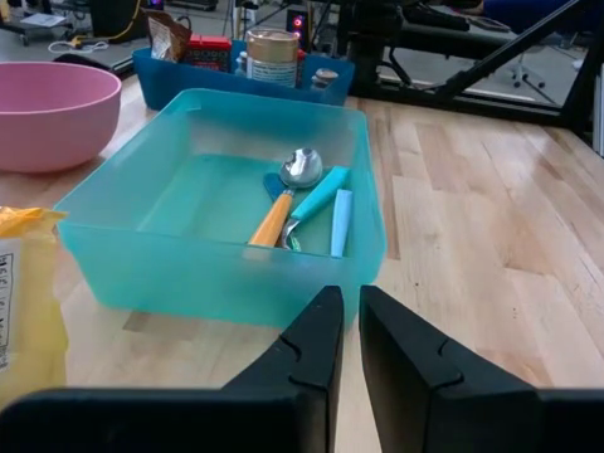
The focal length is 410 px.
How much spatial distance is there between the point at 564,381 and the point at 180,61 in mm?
522

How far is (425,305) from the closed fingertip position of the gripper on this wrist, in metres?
0.197

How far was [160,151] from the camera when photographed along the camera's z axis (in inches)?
14.16

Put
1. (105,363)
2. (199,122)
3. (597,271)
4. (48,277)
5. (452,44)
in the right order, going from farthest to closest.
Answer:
(452,44) > (199,122) > (597,271) > (105,363) > (48,277)

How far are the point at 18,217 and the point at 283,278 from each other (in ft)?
0.408

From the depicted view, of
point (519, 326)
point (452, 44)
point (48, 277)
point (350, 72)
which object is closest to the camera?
point (48, 277)

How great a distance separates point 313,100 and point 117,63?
0.373m

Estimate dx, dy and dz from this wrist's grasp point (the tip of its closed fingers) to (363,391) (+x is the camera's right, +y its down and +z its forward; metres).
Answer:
(0.020, 0.072, 0.117)

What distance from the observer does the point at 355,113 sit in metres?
0.414

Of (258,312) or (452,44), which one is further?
(452,44)

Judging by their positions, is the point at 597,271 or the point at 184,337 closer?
the point at 184,337

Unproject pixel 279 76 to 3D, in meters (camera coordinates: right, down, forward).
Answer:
(-0.025, -0.174, 0.473)

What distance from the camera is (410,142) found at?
54.1cm

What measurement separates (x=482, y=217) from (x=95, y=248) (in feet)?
1.119

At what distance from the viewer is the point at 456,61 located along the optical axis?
1.114 metres

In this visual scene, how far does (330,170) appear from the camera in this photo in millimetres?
420

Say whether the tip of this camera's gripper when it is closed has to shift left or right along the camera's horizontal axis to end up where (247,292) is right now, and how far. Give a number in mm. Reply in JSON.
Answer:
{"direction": "left", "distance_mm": 46}

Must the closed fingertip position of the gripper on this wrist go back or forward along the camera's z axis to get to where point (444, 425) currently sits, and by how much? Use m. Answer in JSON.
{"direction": "back", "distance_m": 0.054}

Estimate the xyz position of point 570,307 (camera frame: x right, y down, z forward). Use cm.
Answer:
(20.3, 6.1, 29.9)

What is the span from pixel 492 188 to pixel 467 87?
0.283m

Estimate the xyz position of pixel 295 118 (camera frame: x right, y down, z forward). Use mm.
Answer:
(-7, -112, 428)

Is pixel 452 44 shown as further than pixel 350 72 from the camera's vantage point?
Yes

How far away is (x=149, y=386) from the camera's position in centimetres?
21.7

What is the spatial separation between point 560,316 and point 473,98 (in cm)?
49.6

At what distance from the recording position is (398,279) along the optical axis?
30.8cm

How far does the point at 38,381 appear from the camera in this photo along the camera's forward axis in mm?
166

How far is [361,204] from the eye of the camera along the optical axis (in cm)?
31.3
